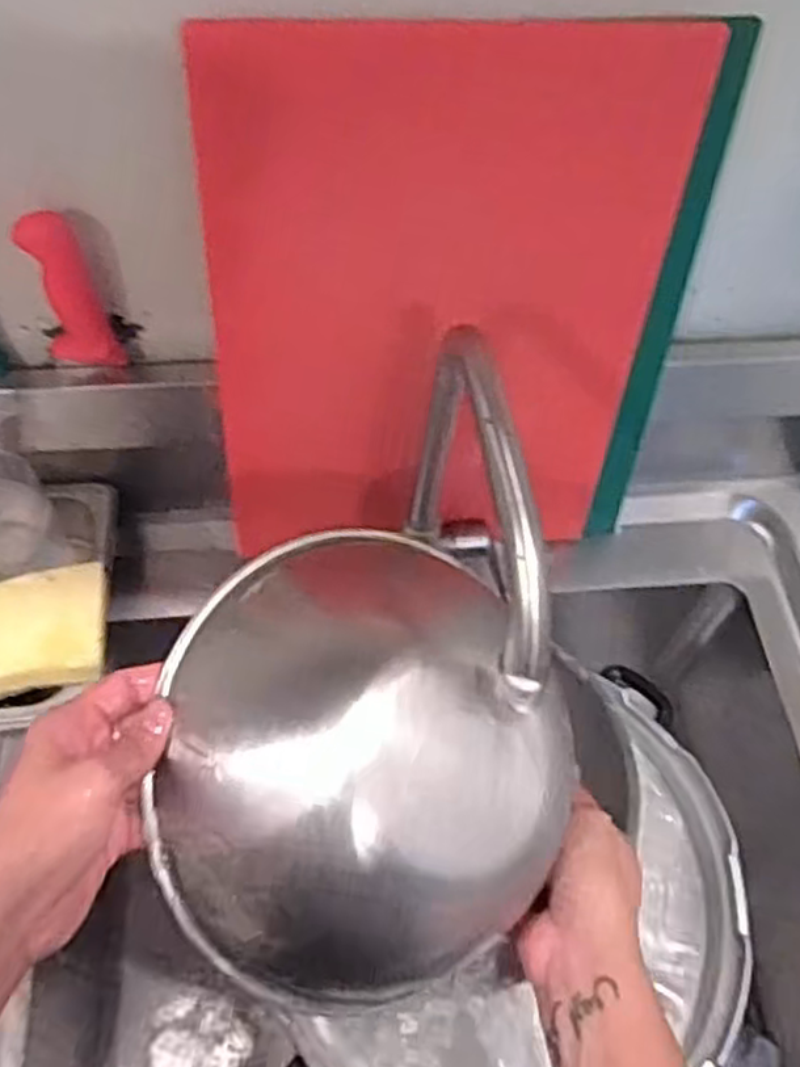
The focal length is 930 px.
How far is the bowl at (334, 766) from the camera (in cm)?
44.5
